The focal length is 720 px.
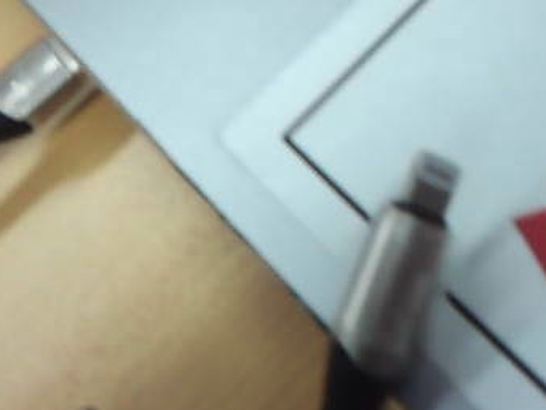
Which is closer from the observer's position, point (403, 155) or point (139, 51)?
point (403, 155)

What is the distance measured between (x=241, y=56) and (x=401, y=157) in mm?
33

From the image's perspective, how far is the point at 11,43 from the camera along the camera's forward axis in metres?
0.17

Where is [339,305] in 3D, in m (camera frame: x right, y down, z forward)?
(0.009, 0.013, 0.097)

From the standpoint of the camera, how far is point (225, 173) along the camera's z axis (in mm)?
110

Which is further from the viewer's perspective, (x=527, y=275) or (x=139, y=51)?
(x=139, y=51)

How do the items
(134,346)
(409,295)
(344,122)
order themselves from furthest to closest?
(134,346) > (344,122) > (409,295)

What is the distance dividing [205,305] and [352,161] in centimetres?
4.0

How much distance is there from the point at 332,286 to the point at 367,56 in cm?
3.6

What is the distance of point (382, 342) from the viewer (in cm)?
8.4

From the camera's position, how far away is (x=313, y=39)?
0.371 feet

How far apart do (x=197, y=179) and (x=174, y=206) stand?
2.6cm

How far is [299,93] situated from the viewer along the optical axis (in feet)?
0.36

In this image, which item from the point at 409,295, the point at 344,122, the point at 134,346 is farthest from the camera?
the point at 134,346

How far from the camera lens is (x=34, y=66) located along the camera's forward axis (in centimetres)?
14.2

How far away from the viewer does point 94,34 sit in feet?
0.42

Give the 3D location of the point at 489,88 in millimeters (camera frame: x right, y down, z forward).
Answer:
(30, -16, 100)

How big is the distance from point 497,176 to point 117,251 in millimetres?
73

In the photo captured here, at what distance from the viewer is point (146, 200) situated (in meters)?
0.14

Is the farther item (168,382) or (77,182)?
(77,182)

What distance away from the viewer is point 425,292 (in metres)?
0.09

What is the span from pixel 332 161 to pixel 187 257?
39 millimetres

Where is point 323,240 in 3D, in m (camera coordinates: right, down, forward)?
(0.007, 0.005, 0.101)
